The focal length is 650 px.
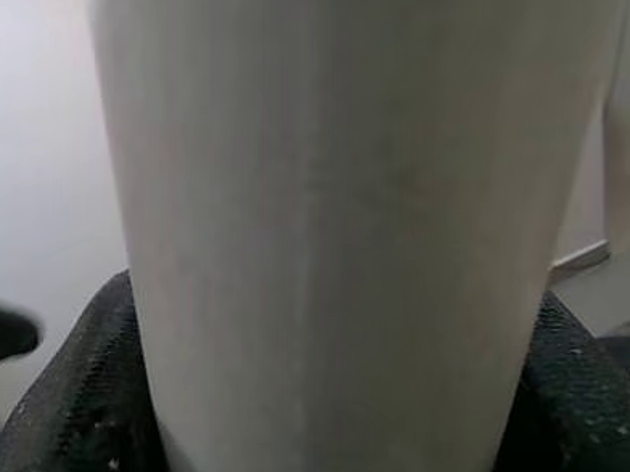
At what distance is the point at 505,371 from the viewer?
0.06 m

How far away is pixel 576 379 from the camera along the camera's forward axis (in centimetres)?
6.7

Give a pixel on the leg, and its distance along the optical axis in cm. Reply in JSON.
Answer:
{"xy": [364, 137], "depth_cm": 5.2}

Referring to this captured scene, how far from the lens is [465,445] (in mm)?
61

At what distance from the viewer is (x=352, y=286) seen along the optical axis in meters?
0.06

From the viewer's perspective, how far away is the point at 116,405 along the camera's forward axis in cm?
6.1

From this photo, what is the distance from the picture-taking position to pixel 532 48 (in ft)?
0.17

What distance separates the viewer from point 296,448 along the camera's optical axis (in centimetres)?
5.7

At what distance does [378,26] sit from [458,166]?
0.047 ft

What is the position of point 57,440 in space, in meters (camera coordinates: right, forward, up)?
(-0.023, 0.058, -0.018)

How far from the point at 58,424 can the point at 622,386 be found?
0.177 feet

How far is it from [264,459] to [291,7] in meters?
0.04

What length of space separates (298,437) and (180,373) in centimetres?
1.1

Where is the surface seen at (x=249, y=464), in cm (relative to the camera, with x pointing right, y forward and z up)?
(-0.6, 5.8, -2.0)

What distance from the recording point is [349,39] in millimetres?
48
